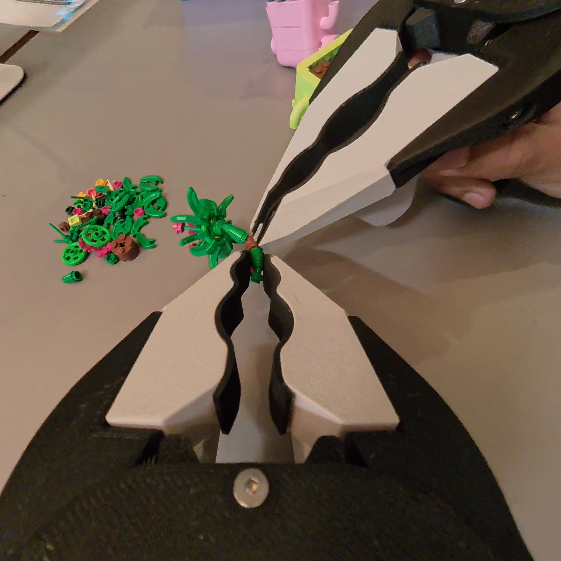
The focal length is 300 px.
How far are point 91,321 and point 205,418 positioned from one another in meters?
0.156

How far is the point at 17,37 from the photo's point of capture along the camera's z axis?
1.198ft

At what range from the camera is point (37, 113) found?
0.940 ft

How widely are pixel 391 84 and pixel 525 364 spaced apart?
0.146m

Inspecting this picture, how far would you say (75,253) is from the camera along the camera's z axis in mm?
202

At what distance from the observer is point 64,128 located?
0.273 m

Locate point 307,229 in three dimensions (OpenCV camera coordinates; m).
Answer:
(0.011, -0.023, 0.135)

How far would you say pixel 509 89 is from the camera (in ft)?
0.311

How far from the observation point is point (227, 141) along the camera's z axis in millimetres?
246

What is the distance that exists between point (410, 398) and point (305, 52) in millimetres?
283

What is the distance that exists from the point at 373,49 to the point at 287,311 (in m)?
0.118

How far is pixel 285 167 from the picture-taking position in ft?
0.452

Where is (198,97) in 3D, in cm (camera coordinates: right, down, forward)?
(-7.9, -17.2, 27.6)

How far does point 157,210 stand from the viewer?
214 millimetres

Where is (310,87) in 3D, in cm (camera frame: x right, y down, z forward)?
(1.9, -13.1, 20.6)

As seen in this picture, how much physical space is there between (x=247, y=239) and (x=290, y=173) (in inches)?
1.47

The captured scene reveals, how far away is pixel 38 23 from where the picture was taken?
37.3 cm

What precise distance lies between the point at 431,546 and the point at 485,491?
0.018 metres
